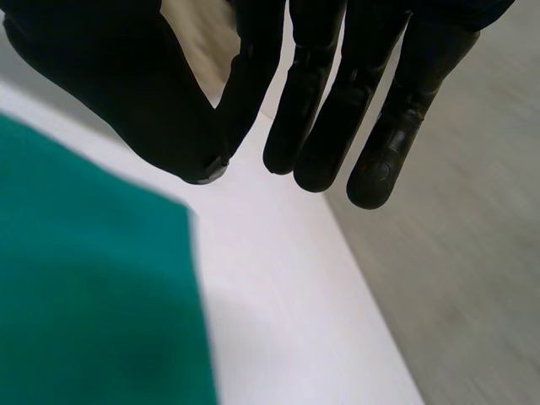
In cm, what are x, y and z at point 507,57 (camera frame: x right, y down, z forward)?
(46.2, -27.3, 63.2)

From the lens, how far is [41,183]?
0.24 meters

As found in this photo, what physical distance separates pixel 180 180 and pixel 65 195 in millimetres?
138

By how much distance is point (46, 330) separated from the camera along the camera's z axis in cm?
19.0

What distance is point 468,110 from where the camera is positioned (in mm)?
647

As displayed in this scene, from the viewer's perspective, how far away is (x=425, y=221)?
62.4 cm

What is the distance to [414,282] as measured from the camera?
0.60 m

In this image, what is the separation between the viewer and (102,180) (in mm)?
291

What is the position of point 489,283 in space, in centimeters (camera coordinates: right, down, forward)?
(35.1, 13.1, 51.9)

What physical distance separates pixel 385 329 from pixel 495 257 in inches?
8.41

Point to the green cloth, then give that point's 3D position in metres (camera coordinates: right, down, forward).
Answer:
(85,279), at (-0.124, 0.054, 0.225)

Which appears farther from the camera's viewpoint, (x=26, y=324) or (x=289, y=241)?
(x=289, y=241)

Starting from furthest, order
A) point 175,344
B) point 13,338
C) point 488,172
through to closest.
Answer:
point 488,172
point 175,344
point 13,338

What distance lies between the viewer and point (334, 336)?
42.3 cm

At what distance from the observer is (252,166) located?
0.57 metres

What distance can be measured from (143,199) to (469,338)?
51.9cm

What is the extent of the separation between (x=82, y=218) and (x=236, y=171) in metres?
0.28

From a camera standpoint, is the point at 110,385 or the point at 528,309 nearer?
the point at 110,385
